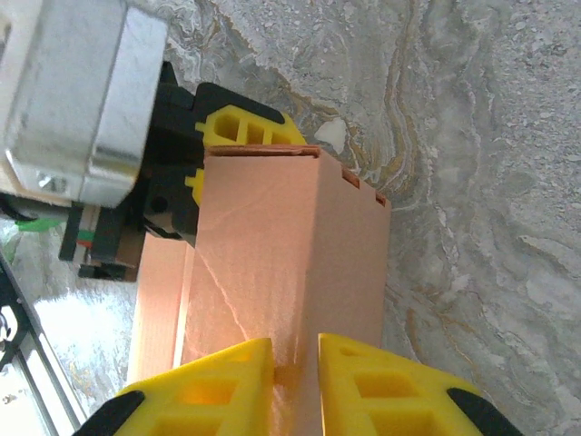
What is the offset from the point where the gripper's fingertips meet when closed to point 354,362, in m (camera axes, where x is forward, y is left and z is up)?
(-0.019, -0.012, 0.005)

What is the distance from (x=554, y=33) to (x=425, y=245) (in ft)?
0.367

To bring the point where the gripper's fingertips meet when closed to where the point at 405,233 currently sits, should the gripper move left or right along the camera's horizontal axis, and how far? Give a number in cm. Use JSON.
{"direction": "right", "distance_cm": 5.7}

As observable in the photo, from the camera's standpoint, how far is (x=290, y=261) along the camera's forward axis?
0.335ft

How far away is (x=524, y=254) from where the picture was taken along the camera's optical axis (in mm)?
155

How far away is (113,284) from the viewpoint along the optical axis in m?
0.287

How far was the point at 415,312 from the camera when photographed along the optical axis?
17.5cm

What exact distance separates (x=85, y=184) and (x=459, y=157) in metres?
0.160

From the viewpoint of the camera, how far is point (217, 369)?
73 millimetres

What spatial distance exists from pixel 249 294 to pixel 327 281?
0.082ft

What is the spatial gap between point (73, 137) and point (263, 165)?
0.166ft

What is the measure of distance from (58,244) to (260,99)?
24.4 centimetres

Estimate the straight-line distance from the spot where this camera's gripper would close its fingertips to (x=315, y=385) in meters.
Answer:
0.020

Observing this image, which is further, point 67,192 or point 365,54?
point 365,54

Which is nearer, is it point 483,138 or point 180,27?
point 483,138

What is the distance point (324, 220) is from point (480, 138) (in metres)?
0.108

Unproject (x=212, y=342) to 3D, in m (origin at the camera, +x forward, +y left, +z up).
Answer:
(0.109, 0.024, -0.038)

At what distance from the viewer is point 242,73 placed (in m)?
0.245

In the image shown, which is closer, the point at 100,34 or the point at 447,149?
the point at 100,34

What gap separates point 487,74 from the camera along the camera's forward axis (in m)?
0.171

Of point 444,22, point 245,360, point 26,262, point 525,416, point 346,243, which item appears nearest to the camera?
point 245,360

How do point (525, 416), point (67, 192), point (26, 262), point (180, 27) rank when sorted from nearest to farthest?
point (67, 192), point (525, 416), point (180, 27), point (26, 262)

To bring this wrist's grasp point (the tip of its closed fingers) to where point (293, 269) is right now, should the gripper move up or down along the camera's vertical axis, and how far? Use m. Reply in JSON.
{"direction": "up", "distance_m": 0.021}

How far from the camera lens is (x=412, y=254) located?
178 millimetres

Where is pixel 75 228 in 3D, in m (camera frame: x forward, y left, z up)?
(0.125, 0.077, -0.004)

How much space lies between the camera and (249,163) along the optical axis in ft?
0.365

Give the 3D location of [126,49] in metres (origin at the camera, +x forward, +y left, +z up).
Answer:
(0.085, 0.040, 0.041)
